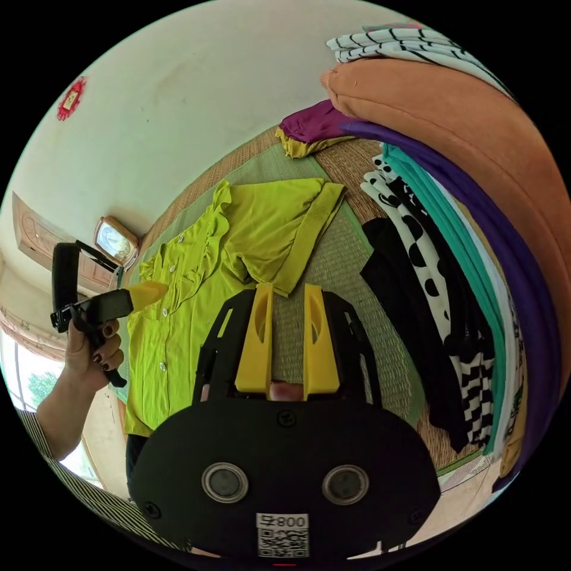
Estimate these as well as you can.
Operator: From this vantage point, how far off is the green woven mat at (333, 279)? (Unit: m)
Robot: 0.166
